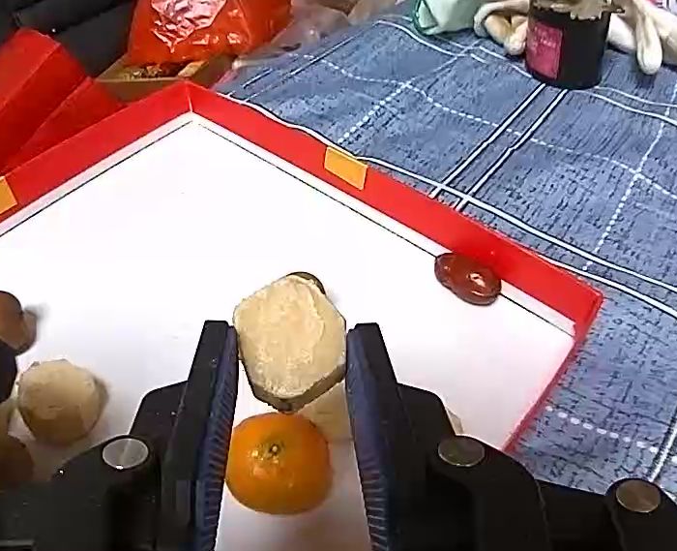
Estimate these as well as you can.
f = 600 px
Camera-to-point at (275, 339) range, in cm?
12.3 cm.
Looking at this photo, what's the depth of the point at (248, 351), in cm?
12.2 cm.
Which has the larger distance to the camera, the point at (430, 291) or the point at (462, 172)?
The point at (462, 172).
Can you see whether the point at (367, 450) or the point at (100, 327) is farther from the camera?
The point at (100, 327).
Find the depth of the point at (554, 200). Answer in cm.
29.3 cm.
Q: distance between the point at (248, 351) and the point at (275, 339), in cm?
0.6 cm.
